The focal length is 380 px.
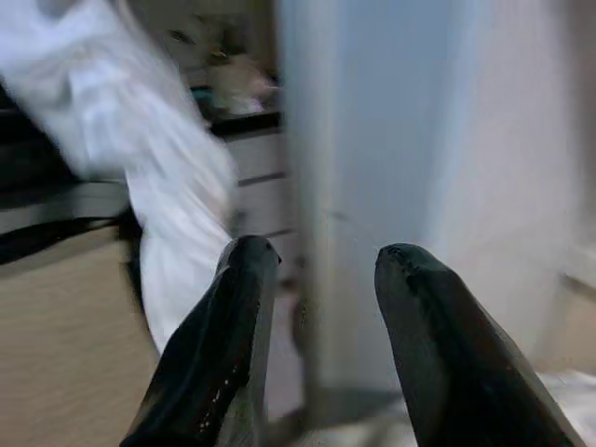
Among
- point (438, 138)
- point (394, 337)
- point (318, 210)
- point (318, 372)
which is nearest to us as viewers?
point (394, 337)

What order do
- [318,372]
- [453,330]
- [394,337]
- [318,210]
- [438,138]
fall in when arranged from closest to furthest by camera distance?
[453,330], [394,337], [438,138], [318,210], [318,372]

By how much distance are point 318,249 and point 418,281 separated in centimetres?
30.7

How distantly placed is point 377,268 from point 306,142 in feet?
0.832

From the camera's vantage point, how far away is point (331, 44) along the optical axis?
290mm

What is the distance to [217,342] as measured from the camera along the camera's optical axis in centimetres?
6.0

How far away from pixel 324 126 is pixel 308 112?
0.067ft

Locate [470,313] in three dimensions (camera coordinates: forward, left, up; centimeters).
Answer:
(6.6, -3.1, -1.7)

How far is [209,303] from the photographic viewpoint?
0.068 m

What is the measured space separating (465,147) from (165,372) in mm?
206

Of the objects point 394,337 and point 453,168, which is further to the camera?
point 453,168

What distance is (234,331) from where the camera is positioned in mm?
62

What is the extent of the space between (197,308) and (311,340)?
408mm

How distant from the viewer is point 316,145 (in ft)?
1.113

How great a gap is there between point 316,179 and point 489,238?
156 millimetres

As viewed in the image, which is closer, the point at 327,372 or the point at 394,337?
the point at 394,337

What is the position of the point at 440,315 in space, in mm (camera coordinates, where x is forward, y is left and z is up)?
(66, -25, -17)

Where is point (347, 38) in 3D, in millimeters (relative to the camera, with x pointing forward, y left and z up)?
(273, -38, 133)

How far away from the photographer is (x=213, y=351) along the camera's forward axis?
59 mm

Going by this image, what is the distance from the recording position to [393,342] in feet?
0.300

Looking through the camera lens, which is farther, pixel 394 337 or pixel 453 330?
pixel 394 337

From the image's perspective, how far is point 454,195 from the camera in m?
0.229

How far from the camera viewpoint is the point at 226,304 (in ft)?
0.219
